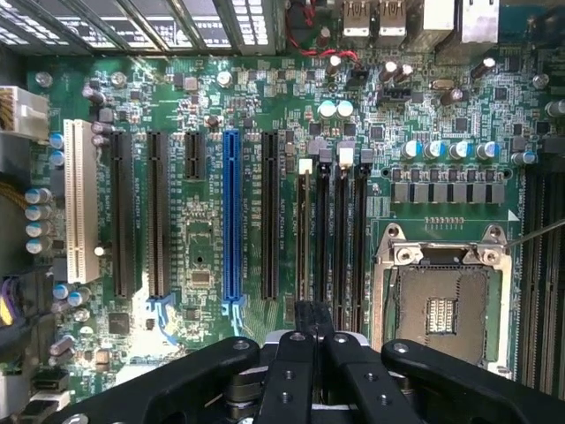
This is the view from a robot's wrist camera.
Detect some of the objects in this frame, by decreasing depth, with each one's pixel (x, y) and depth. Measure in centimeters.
silver cylindrical capacitor: [67, 342]; 19.3 cm
silver cylindrical capacitor: [79, 297]; 18.7 cm
black expansion slot: [158, 219]; 18.6 cm
silver cylindrical capacitor: [36, 246]; 18.5 cm
silver cylindrical capacitor: [37, 229]; 18.4 cm
black memory slot: [342, 179]; 18.4 cm
black memory slot: [322, 185]; 18.4 cm
silver cylindrical capacitor: [33, 213]; 18.4 cm
black expansion slot: [194, 141]; 18.3 cm
black expansion slot: [123, 257]; 18.3 cm
blue expansion slot: [232, 197]; 18.2 cm
silver cylindrical capacitor: [555, 109]; 18.2 cm
silver cylindrical capacitor: [94, 96]; 18.1 cm
silver cylindrical capacitor: [458, 150]; 18.1 cm
black expansion slot: [269, 140]; 18.1 cm
silver cylindrical capacitor: [485, 151]; 18.0 cm
white expansion slot: [81, 205]; 17.8 cm
black expansion slot: [363, 171]; 17.8 cm
silver cylindrical capacitor: [333, 66]; 17.5 cm
silver cylindrical capacitor: [455, 94]; 17.4 cm

